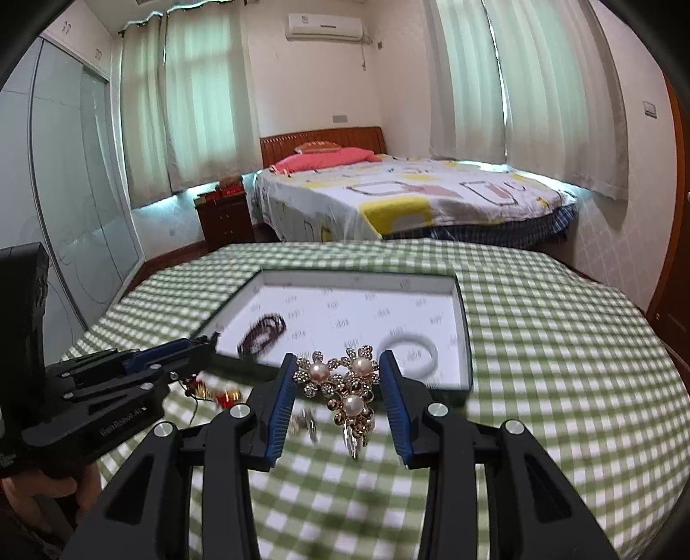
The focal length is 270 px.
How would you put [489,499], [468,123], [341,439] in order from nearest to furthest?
1. [489,499]
2. [341,439]
3. [468,123]

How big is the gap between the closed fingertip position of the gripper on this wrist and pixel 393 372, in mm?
35

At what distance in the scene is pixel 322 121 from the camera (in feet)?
7.742

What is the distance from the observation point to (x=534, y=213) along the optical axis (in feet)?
2.953

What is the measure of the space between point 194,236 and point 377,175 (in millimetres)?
2021

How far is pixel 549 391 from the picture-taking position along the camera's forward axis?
0.203 m

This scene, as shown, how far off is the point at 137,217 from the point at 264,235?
1378mm

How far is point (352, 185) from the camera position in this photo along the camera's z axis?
36.32 inches

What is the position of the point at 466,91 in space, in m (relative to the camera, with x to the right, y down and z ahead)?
(0.952, -1.504, 1.315)

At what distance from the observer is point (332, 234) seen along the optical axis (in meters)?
0.812

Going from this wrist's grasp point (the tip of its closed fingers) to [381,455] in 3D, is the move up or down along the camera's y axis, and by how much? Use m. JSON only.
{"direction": "down", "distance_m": 0.099}

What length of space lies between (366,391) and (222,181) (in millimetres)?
2416

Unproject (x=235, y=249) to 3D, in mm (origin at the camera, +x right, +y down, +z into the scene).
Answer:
(-309, -143, 755)

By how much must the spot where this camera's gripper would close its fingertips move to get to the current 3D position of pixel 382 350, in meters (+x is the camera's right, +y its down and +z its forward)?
(0.051, 0.026, 0.170)

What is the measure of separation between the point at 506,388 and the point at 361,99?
10.359ft

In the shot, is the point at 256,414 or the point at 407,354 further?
the point at 407,354

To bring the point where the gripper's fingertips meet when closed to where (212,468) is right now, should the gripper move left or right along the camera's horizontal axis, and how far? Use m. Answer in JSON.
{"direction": "left", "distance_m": 0.033}

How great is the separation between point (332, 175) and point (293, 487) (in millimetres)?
1489

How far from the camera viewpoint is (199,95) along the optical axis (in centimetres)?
168.2

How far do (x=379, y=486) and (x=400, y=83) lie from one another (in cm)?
301.8

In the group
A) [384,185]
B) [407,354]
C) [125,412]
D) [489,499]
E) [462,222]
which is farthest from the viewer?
[384,185]

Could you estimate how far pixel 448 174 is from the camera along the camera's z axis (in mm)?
1177

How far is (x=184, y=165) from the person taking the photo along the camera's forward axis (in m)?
1.905

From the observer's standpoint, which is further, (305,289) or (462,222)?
(462,222)

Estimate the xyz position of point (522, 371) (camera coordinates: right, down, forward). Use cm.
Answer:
(21.1, 8.6, 23.8)

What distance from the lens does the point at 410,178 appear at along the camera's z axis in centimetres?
106.0

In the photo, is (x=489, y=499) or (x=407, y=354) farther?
(x=407, y=354)
